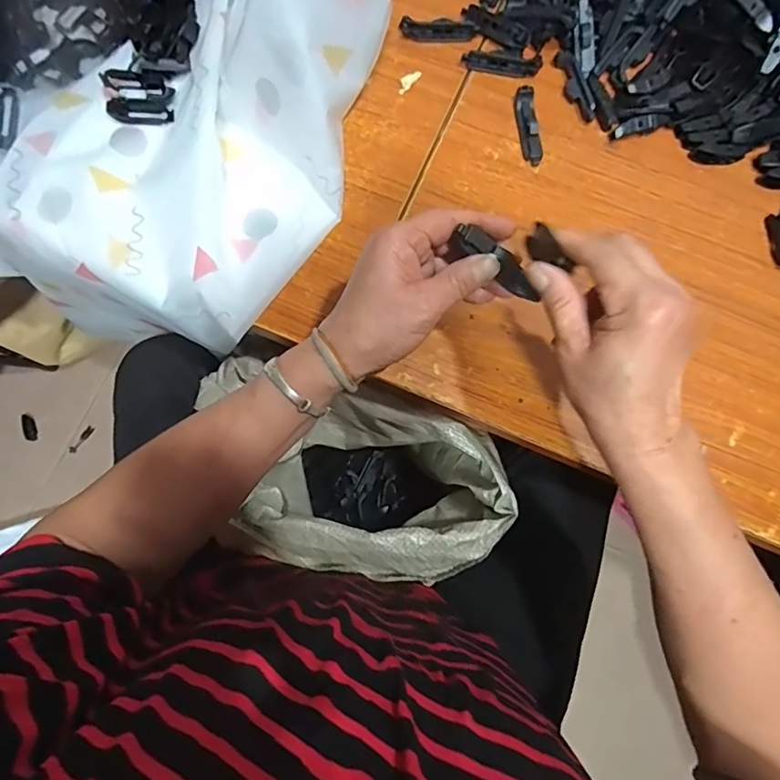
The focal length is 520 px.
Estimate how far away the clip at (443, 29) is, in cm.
51.0
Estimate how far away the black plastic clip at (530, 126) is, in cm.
48.8
